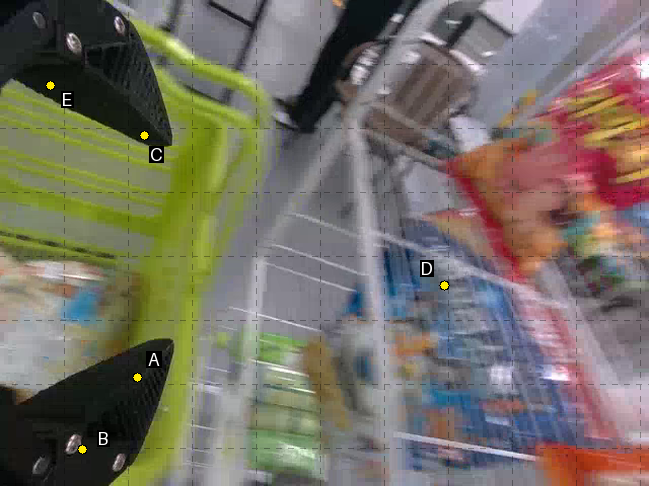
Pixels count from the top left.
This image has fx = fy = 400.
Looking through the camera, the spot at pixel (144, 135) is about 0.142 metres away.
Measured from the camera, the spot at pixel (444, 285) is 0.439 metres away.
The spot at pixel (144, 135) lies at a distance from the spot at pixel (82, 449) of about 0.101 metres.
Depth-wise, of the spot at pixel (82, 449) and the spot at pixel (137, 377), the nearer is the spot at pixel (82, 449).
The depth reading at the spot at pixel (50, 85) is 0.111 metres.
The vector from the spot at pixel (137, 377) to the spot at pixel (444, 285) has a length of 0.366 metres.
